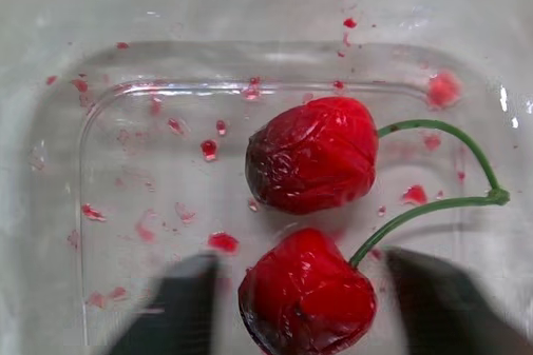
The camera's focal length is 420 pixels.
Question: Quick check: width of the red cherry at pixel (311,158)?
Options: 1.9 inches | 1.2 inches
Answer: 1.2 inches

